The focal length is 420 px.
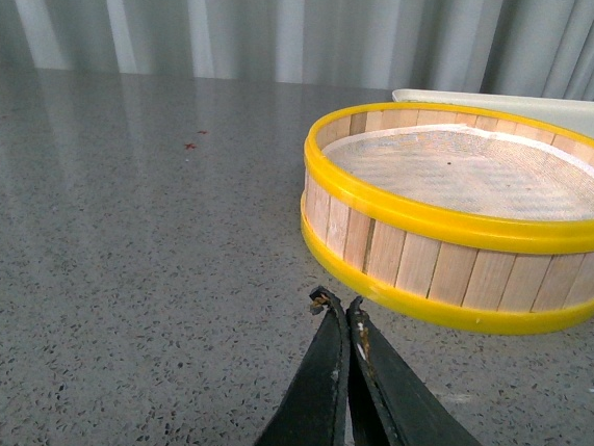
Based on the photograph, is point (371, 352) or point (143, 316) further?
point (143, 316)

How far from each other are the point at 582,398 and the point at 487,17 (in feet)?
2.131

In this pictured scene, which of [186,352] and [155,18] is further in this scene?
[155,18]

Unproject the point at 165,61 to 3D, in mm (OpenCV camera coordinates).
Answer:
(-236, -290, 753)

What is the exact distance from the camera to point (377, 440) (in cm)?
7.0

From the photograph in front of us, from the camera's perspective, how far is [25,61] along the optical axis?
0.783 meters

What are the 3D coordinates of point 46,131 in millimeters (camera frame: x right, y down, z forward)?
(-285, -104, 474)

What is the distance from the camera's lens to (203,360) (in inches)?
7.72

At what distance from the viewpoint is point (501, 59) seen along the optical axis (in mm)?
714

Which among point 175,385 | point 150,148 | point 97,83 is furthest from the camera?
point 97,83

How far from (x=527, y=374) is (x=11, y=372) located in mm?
242

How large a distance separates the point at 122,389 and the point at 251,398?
5.7cm

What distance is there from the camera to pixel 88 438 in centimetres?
16.1

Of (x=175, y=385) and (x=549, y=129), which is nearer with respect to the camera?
(x=175, y=385)

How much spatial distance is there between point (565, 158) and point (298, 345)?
0.883 feet

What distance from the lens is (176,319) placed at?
219 mm

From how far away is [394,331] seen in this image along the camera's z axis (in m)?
0.218

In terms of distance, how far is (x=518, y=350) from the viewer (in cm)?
21.0

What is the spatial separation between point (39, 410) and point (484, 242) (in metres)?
0.209

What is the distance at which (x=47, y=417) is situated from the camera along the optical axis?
16.8cm

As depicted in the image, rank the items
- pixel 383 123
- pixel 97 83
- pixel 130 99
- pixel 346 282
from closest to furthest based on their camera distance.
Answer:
pixel 346 282 → pixel 383 123 → pixel 130 99 → pixel 97 83

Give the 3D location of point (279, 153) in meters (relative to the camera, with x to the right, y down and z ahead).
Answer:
(-0.019, -0.073, 0.439)

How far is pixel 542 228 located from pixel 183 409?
0.588 ft
